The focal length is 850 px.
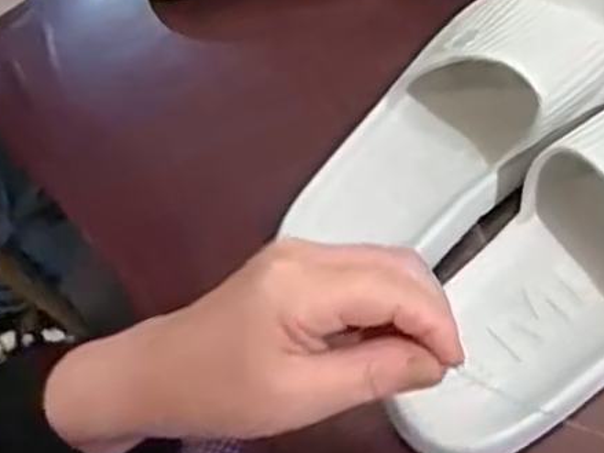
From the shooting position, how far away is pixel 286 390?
1.020ft

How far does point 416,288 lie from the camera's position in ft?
1.019

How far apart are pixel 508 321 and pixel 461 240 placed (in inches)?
2.38

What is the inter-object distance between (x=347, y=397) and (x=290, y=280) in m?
0.049

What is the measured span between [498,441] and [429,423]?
36 millimetres

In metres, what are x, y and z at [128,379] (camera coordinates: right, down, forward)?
(-0.063, 0.057, 0.338)

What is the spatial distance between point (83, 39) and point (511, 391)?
0.431 meters

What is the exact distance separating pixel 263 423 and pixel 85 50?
443mm

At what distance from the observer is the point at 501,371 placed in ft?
1.458

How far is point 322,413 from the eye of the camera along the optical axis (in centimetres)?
31.6

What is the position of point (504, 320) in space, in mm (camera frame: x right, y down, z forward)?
(111, 51, 457)

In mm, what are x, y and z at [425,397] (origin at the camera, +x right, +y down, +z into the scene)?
(64, 87, 436)

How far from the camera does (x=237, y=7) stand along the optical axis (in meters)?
0.668

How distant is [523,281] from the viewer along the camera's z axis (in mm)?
466

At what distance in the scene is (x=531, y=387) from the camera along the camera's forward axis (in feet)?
1.433

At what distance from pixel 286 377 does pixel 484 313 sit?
0.607ft

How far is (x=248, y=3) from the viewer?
669mm

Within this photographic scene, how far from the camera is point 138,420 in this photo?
338 millimetres
